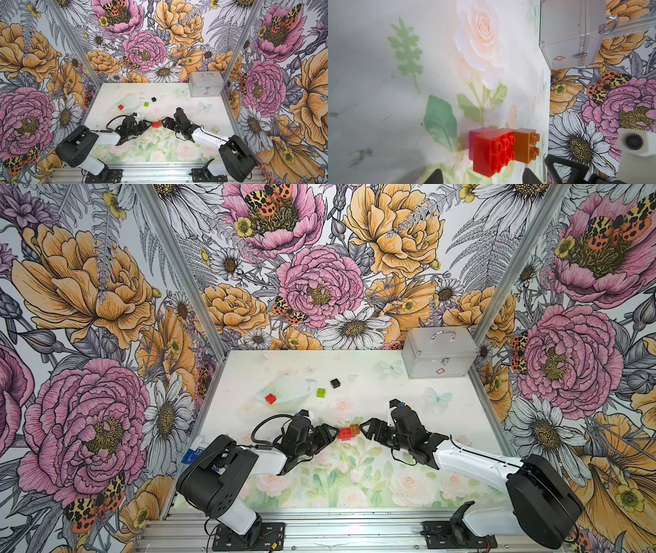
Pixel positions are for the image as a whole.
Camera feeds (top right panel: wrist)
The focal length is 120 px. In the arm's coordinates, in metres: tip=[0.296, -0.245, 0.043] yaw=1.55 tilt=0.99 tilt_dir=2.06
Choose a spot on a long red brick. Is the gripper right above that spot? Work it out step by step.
Long red brick: at (492, 152)
Where the gripper would land: (450, 160)
Error right in the picture ≈ 0.015 m
Error up in the picture ≈ 0.011 m
Picture right, in the arm's axes = (cos(yaw), sin(yaw)) = (cos(1.55), sin(1.55)) = (0.021, 1.000)
Picture up, in the arm's axes = (-sin(yaw), cos(yaw)) = (-1.000, 0.021)
Move = error right × picture right + error up × picture up = 0.015 × (0.021, 1.000) + 0.011 × (-1.000, 0.021) = (-0.011, 0.015) m
Target = tip + move = (0.296, -0.245) + (-0.011, 0.015) = (0.285, -0.230) m
Distance to move = √((-0.011)² + 0.015²) = 0.019 m
Lined up (within 0.02 m)? 0.019 < 0.02, so yes
